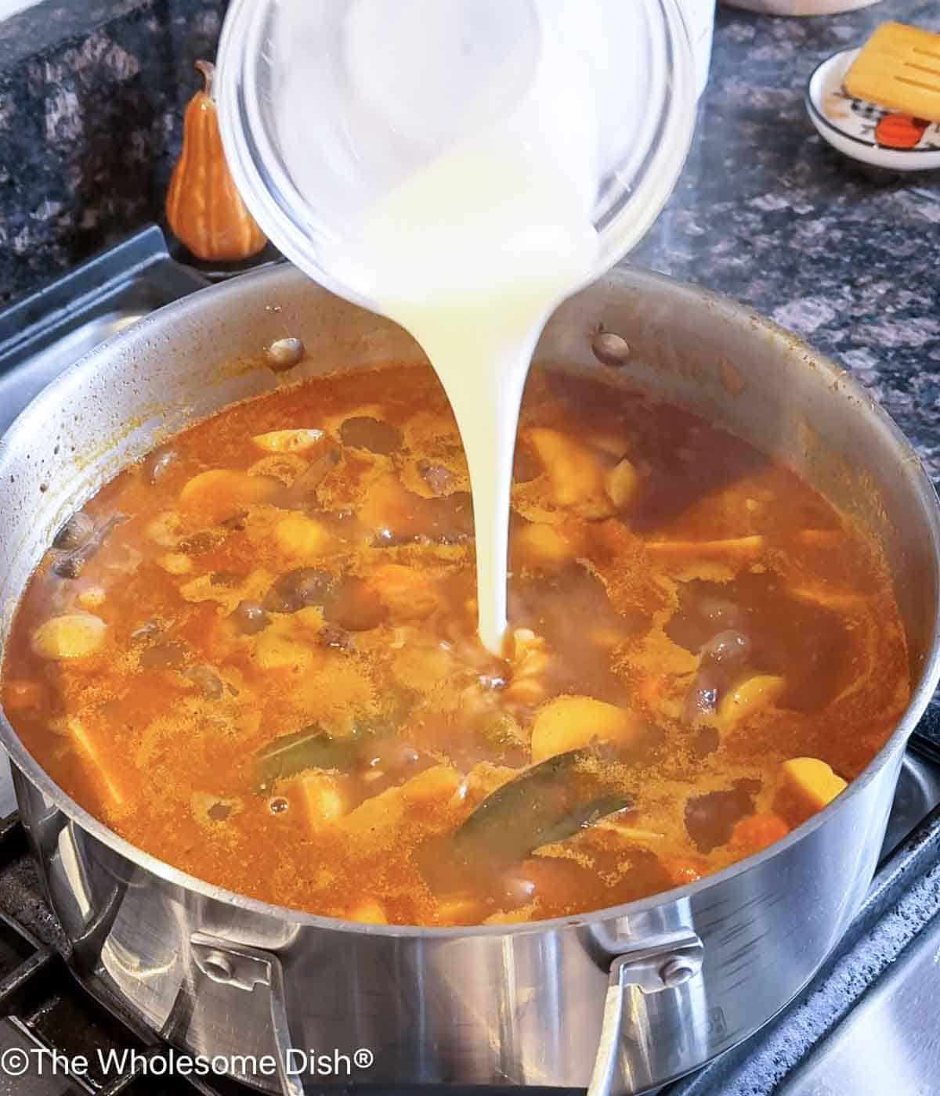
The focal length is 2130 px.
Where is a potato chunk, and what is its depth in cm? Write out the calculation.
Position in the image: (580, 726)
Edge pixels: (532, 732), (638, 718)
Size in pixels = √((638 - 532)² + (732 - 718)²) = 107 px
Real size ≈ 3.6 cm
Distance from the camera = focal length · real size / size in pixels = 2130 · 3.6 / 107 = 71.7 cm
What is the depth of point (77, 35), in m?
0.836
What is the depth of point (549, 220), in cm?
69.7
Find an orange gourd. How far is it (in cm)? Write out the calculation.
Position in the image: (208, 189)
Edge pixels: (197, 62), (219, 261)
Size in pixels = √((219 - 197)² + (261 - 62)²) = 200 px
Real size ≈ 8.3 cm
Distance from the camera = focal length · real size / size in pixels = 2130 · 8.3 / 200 = 88.4 cm
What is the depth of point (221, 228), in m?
0.892
